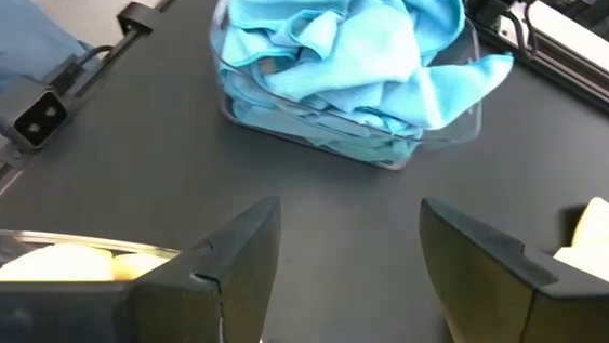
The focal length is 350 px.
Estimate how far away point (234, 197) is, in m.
0.343
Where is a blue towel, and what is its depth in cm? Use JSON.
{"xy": [342, 28], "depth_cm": 28.2}
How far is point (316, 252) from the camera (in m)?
0.344
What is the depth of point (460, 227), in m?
0.084
